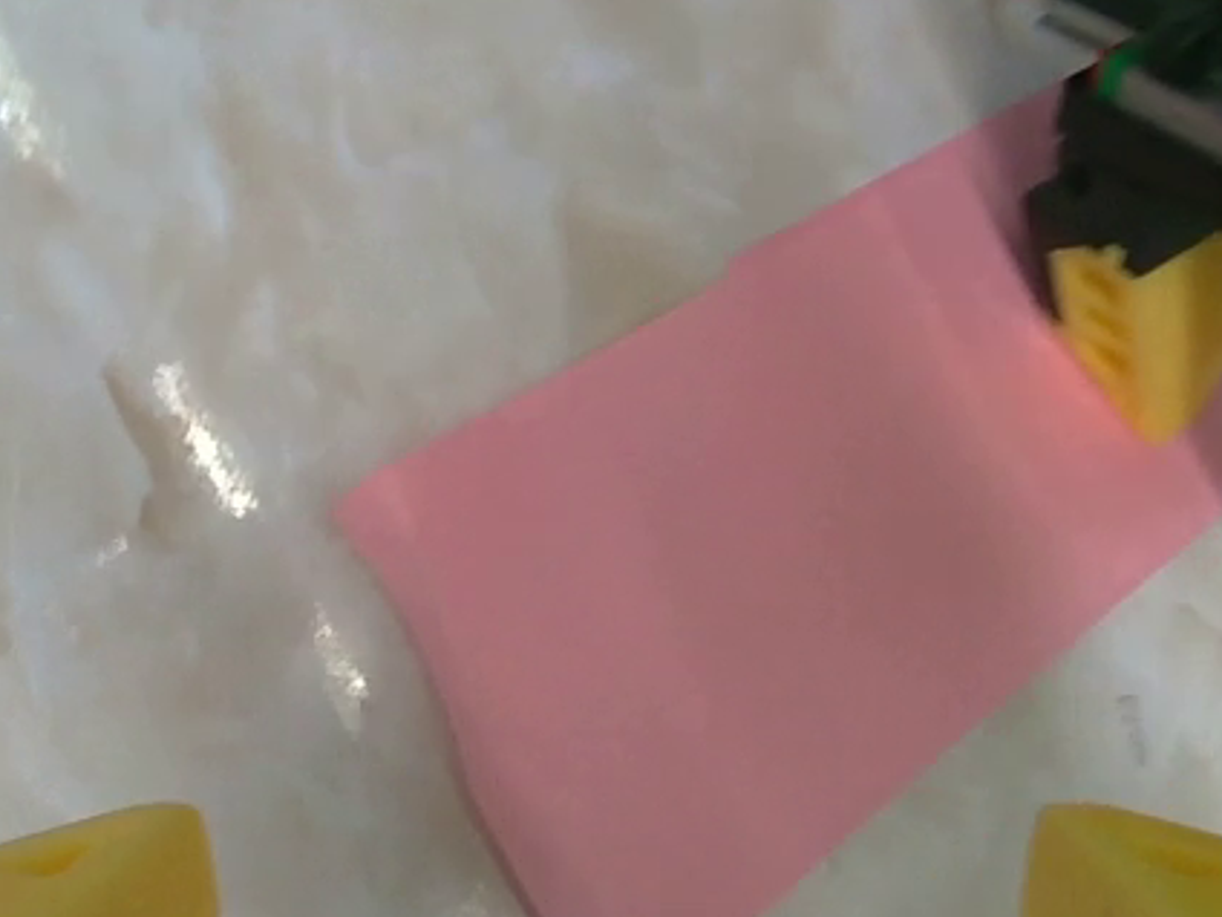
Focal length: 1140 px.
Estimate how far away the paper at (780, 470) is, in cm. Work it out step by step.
Physical size ≈ 9.5 cm
Endpoints: (675, 313), (958, 738)
Size in the image = √((958 − 675)² + (738 − 313)²) = 511 px
Depth = focal length × physical size ÷ size in the image = 1140 × 9.5 ÷ 511 = 21.2 cm
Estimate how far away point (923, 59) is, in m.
0.226
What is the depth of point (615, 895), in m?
0.185
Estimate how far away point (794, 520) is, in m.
0.205
